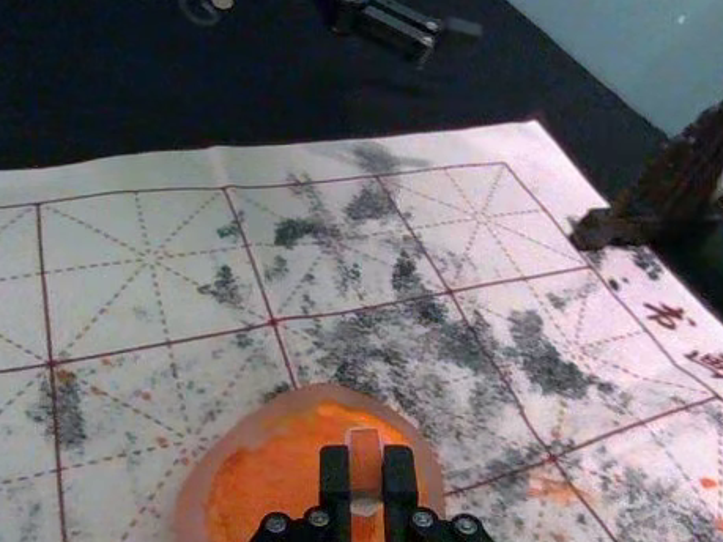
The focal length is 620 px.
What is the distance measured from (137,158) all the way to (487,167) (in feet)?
0.743

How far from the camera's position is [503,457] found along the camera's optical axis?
272mm

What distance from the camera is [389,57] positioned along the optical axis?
1.651ft

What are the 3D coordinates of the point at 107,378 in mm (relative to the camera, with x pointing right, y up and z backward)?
(-107, -46, -258)

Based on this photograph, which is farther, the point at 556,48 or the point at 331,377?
the point at 556,48

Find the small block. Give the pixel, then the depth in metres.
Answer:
(366, 475), 0.152 metres

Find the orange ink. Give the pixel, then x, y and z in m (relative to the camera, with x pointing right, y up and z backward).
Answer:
(262, 493), at (-0.036, -0.081, -0.225)

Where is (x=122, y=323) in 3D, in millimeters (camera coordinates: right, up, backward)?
(-109, -24, -278)

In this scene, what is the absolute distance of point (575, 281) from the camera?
0.362 m

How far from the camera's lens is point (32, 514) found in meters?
0.216

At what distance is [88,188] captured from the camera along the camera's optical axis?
333 millimetres

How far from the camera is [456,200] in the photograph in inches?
15.46

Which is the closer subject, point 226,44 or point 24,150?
point 24,150

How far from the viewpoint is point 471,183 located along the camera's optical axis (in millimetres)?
408

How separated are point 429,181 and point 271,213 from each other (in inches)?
4.31

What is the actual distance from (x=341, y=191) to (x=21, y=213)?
0.176 m

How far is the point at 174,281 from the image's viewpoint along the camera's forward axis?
302 millimetres

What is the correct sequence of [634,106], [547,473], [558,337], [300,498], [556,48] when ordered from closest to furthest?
[300,498] < [547,473] < [558,337] < [634,106] < [556,48]

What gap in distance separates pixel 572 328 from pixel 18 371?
0.269 m
